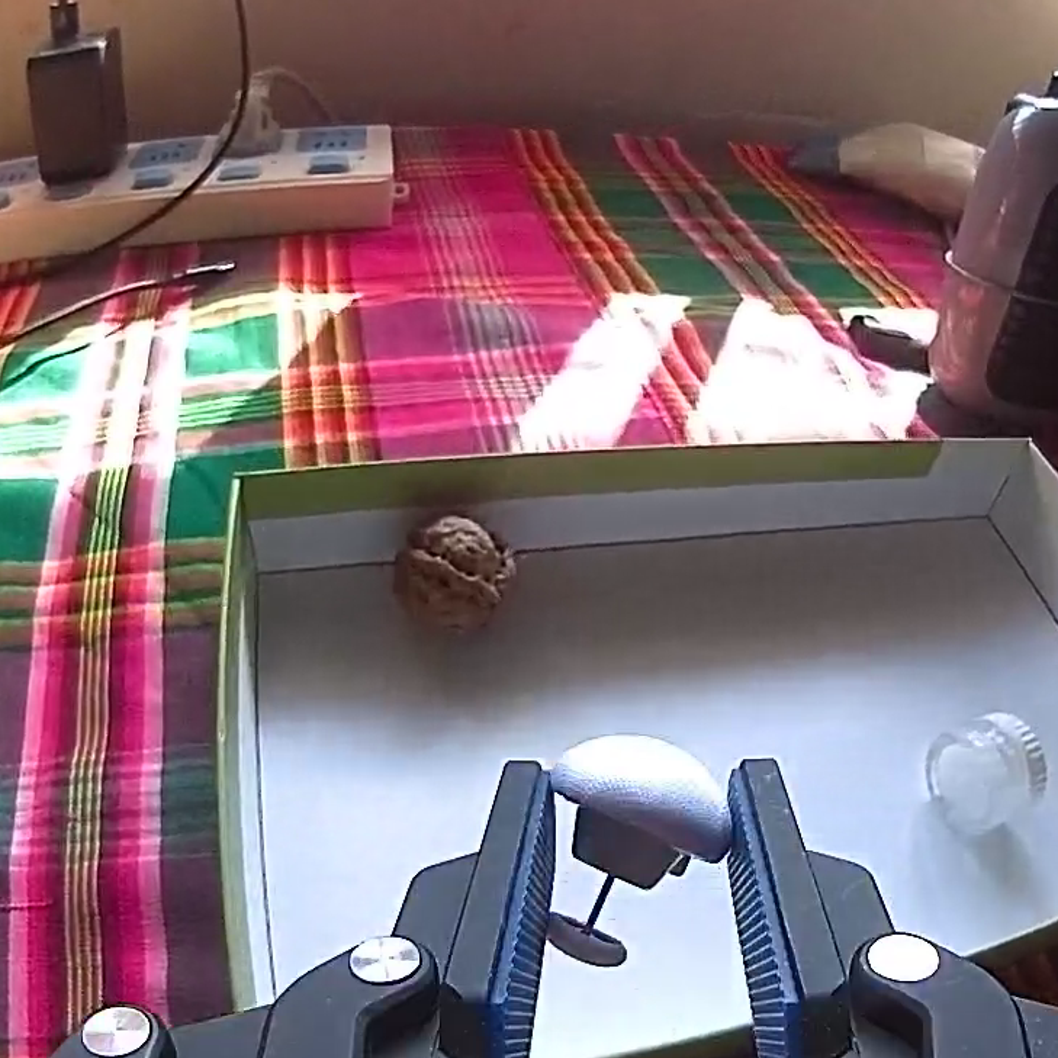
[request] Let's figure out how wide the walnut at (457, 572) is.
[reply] 2.7 centimetres.
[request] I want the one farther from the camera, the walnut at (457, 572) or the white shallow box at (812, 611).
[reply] The white shallow box.
